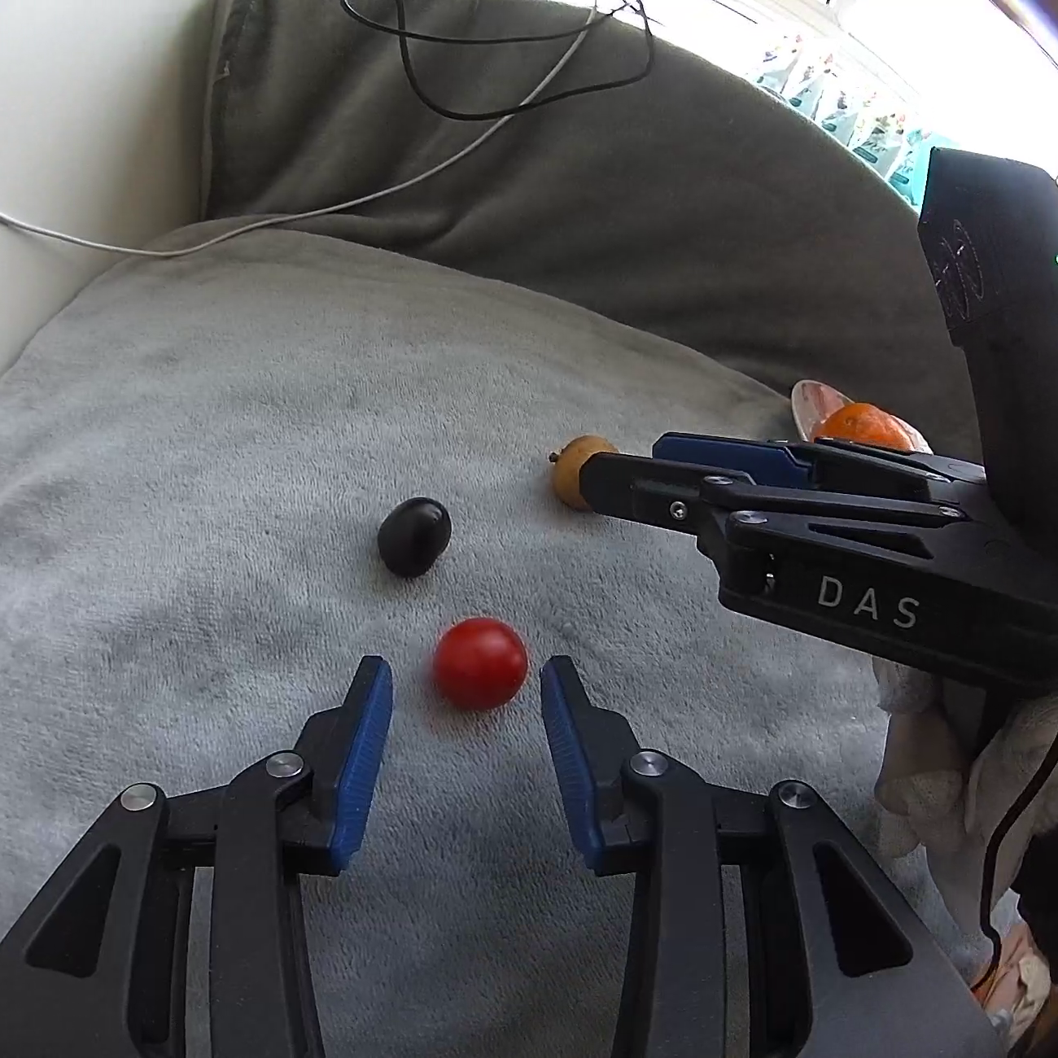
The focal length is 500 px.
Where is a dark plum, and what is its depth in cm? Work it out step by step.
Location: (413, 536)
Edge pixels: (387, 569), (439, 503)
Apparent span = sqrt((439 - 387)^2 + (569 - 503)^2) = 84 px
True span: about 2.4 cm
Distance from the camera = focal length * true span / apparent span = 500 * 2.4 / 84 = 14.3 cm
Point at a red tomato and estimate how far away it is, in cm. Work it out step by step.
Location: (481, 664)
Edge pixels: (430, 664), (529, 664)
Apparent span = 529 - 430 = 99 px
True span: about 2.5 cm
Distance from the camera = focal length * true span / apparent span = 500 * 2.5 / 99 = 12.6 cm
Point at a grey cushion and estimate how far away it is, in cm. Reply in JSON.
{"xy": [150, 487], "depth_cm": 13.9}
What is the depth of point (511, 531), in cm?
16.9
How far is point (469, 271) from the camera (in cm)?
29.6
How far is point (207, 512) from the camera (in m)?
0.14
